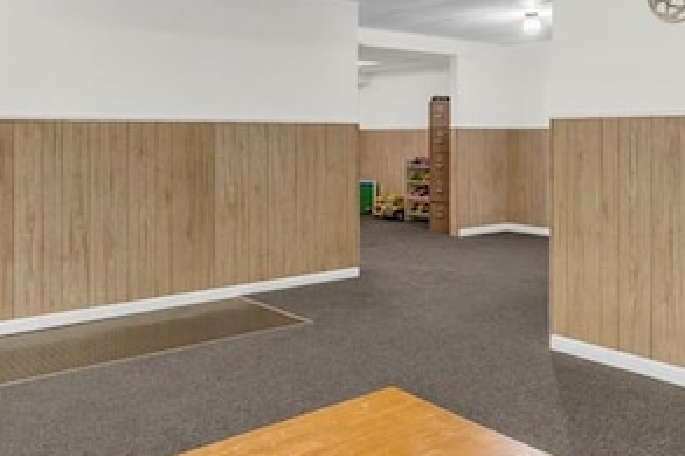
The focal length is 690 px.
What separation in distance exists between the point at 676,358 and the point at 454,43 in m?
5.75

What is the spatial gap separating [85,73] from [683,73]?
3.94 metres

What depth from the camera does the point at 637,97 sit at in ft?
11.8

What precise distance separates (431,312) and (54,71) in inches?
123

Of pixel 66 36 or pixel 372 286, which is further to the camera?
pixel 372 286

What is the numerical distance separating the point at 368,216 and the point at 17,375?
7.12 metres

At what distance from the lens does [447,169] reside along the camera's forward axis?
29.2 ft

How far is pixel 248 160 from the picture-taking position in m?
5.77

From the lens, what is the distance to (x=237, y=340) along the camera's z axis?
4.58m

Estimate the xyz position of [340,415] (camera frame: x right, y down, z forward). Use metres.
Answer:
(0.01, 0.53, 2.15)

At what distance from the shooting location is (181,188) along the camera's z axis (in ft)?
17.9

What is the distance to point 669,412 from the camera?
3.19 meters

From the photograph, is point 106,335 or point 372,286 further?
point 372,286

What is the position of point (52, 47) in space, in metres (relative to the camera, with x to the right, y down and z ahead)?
(-1.96, -1.26, 4.89)

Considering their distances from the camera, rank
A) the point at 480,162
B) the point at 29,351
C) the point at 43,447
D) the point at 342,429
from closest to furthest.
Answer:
the point at 342,429, the point at 43,447, the point at 29,351, the point at 480,162

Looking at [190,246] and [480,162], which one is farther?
[480,162]

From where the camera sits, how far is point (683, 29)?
3331 millimetres

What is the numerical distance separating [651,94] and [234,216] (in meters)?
3.39

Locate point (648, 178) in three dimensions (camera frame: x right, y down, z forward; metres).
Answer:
(1.65, -0.26, 3.56)

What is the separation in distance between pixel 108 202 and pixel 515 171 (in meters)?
5.68

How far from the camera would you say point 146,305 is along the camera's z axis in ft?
17.7

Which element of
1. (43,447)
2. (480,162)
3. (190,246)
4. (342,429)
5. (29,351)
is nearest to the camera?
(342,429)

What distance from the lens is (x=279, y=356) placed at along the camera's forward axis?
423cm
